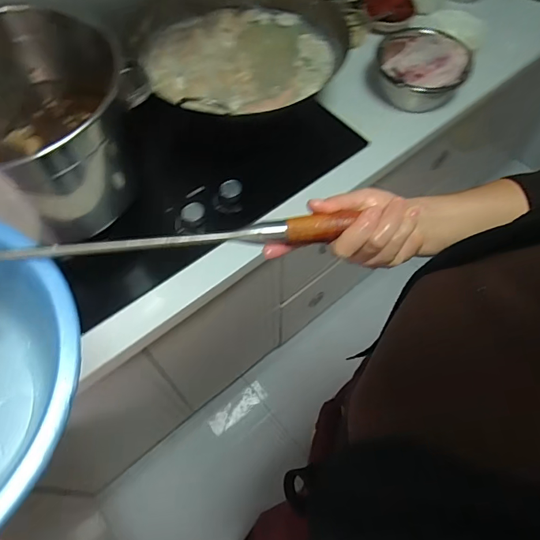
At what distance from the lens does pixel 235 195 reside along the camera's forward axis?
2.833 feet

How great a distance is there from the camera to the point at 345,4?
1.038 metres

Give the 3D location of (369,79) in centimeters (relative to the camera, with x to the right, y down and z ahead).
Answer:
(22.3, -42.7, 97.3)

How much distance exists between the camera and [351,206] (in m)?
0.391

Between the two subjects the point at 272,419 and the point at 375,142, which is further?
the point at 272,419

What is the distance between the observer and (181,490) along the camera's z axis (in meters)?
1.377

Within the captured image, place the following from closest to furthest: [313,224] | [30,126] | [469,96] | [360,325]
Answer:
[313,224], [30,126], [469,96], [360,325]

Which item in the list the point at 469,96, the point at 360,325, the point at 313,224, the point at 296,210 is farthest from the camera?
the point at 360,325

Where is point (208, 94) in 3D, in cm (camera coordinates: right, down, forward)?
(-11.7, -33.4, 82.9)

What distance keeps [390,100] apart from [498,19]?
38.1 centimetres

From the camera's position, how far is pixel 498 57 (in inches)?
40.51

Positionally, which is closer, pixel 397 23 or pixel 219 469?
pixel 397 23

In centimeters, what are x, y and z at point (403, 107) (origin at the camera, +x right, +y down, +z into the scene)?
(30.3, -36.9, 98.5)

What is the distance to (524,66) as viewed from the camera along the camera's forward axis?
1.053 m

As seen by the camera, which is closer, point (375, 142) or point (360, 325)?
point (375, 142)

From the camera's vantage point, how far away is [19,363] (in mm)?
441

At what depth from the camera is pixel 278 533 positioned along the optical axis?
77.0 cm

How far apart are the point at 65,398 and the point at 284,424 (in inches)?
48.54

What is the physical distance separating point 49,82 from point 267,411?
1.141 metres

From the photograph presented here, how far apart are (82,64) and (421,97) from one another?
70.6 centimetres

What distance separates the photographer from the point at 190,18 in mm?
908

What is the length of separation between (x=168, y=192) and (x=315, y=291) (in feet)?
2.011

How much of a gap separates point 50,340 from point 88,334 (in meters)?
0.306
